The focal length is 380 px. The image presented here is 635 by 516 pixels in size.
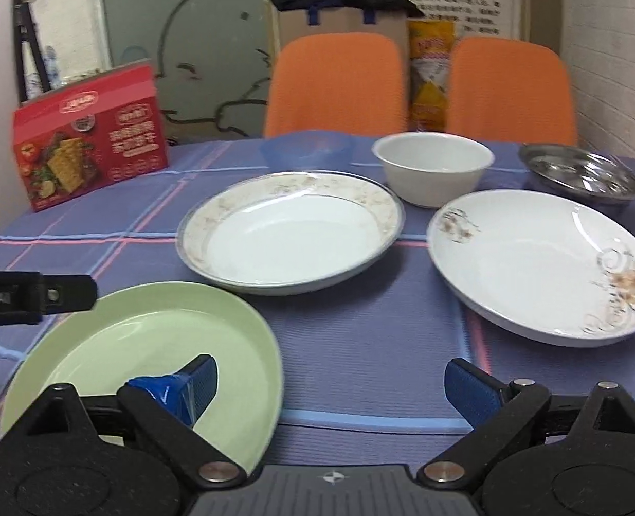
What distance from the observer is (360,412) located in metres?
0.18

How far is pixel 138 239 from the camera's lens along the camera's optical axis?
1.142 feet

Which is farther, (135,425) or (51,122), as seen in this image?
(51,122)

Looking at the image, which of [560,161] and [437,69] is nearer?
[560,161]

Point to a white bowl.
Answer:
(433,168)

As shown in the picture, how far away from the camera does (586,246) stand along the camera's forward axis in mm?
259

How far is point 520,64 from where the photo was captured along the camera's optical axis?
798mm

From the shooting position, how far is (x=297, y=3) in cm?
102.8

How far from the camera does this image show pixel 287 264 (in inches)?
11.29

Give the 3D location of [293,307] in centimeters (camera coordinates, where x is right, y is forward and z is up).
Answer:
(-1.6, 25.0, -3.2)

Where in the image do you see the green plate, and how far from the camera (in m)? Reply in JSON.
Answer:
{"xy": [150, 342], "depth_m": 0.229}

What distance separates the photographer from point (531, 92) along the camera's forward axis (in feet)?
2.65

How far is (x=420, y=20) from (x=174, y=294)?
4.194 ft

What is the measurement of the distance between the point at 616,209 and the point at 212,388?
1.168 feet

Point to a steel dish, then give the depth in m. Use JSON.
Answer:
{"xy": [582, 178], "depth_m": 0.336}

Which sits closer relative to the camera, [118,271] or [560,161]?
[118,271]

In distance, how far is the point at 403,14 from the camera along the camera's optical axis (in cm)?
100.7

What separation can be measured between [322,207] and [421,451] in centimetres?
23.5

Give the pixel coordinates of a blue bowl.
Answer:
(305, 150)

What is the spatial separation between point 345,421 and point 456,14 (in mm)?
1399

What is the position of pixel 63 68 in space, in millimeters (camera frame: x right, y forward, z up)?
(-1331, 1495, 986)
